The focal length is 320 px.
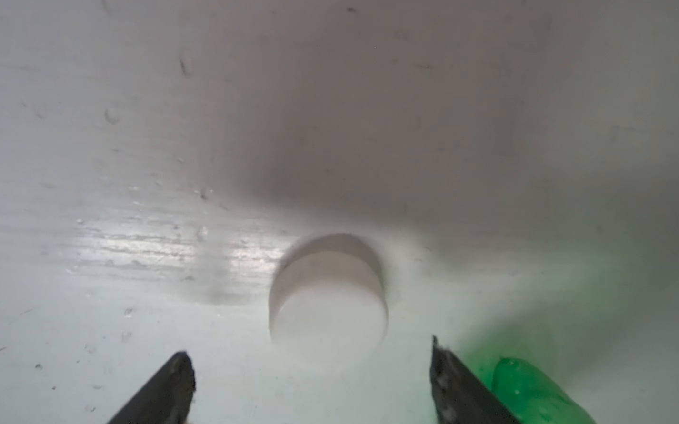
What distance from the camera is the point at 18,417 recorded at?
0.381ft

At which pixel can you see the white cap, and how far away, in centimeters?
[328,300], 10.8 centimeters

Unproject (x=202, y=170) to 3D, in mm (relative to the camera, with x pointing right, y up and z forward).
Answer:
(-40, 11, 89)

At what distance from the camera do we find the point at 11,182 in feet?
0.27

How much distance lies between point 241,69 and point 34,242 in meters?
0.08

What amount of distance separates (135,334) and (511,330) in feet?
0.47

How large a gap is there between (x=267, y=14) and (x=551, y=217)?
4.33 inches

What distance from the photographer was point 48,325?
10.2cm

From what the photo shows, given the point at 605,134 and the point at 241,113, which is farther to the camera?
the point at 605,134

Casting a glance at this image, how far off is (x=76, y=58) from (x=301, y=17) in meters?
0.06

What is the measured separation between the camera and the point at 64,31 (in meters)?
0.07

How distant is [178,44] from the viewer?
75mm

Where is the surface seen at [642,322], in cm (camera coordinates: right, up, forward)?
(12.3, -4.1, 14.6)

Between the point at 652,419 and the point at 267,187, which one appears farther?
the point at 652,419

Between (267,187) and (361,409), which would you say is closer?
(267,187)

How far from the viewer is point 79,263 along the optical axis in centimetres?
9.5

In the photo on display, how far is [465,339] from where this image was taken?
13.6 cm

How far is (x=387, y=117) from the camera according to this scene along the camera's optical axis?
0.303 feet
